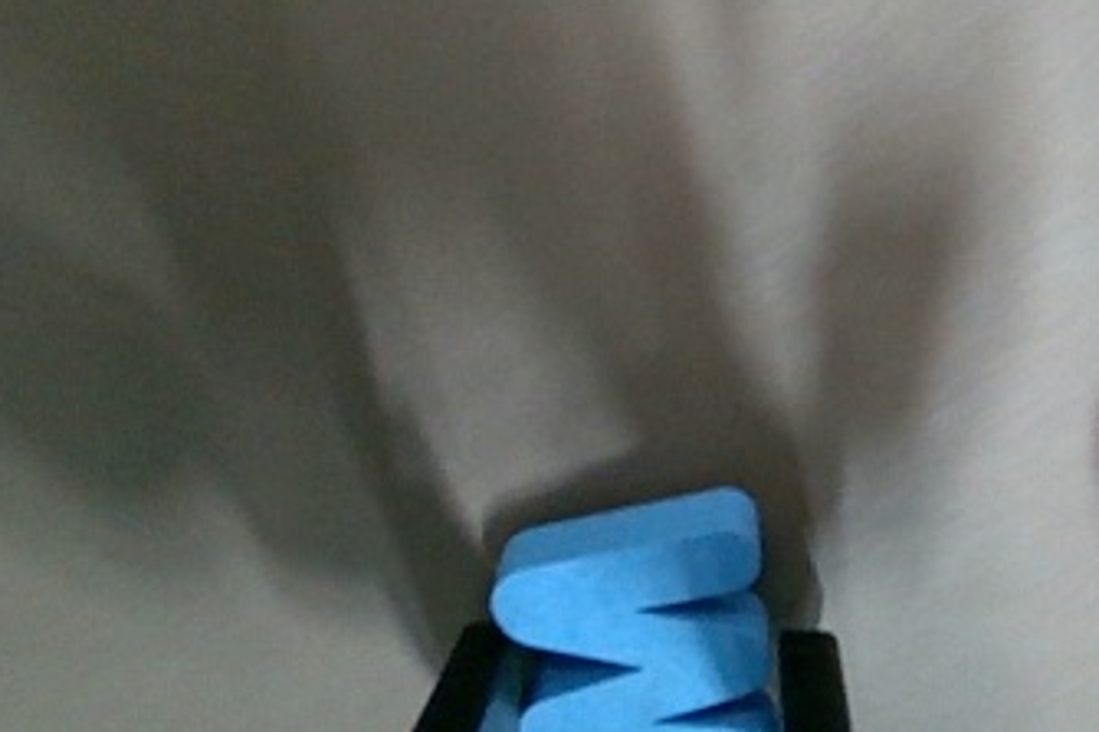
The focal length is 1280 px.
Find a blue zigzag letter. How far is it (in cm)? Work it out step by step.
Pixel: (641, 605)
Endpoints: (547, 657), (769, 633)
Apparent size = √((769 - 547)² + (657 - 633)²) = 223 px
True size ≈ 2.7 cm
Depth = focal length × true size / apparent size = 1280 × 2.7 / 223 = 15.5 cm
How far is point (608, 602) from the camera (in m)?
0.14
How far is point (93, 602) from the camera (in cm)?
14.9
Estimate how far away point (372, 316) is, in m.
0.14
